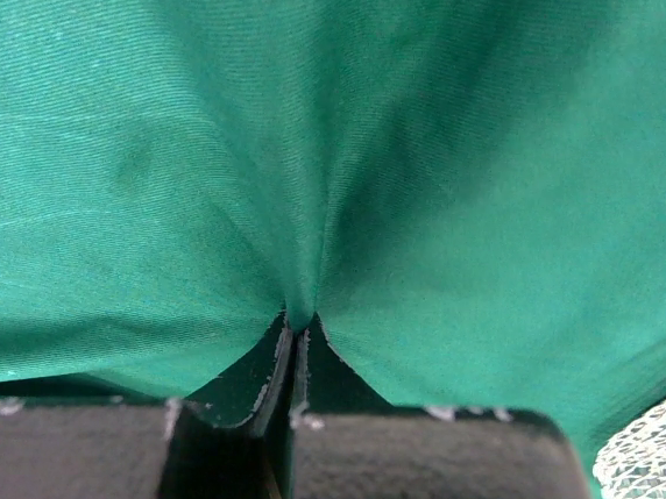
Operator: How far back from the lens is the surface at (54, 255)?
Robot: roughly 130 mm
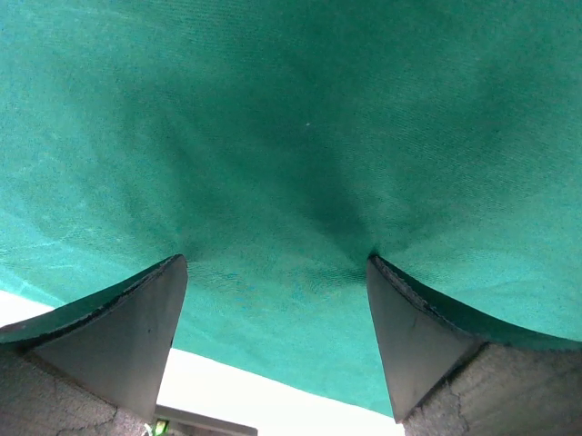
Operator: How far back from the lens is the surface at (452, 341)?
Robot: roughly 71 mm
